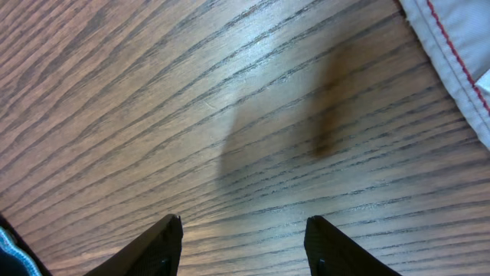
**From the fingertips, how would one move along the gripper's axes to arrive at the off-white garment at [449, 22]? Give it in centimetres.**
Right by 6.9 centimetres / up by 7.2 centimetres / forward by 1.9 centimetres

